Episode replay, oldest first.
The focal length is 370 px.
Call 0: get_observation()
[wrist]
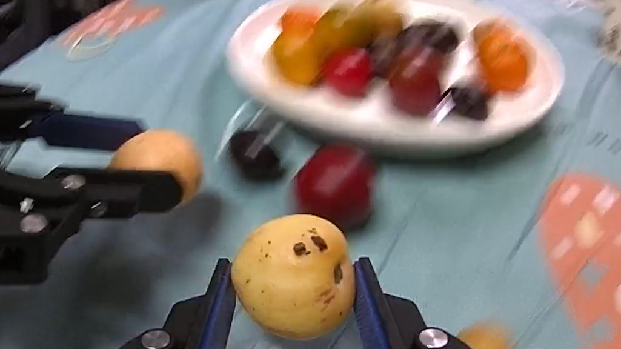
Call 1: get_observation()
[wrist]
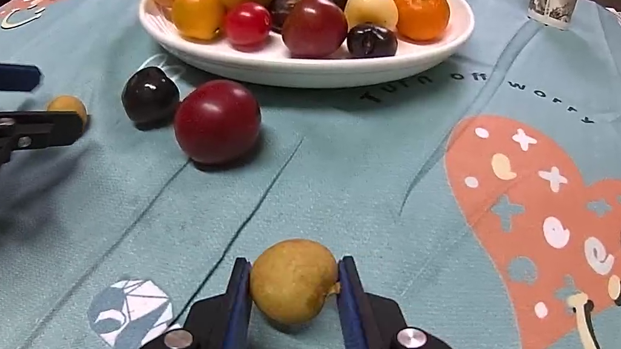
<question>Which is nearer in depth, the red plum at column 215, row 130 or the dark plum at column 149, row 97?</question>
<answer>red plum</answer>
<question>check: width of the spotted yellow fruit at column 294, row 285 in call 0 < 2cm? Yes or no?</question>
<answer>no</answer>
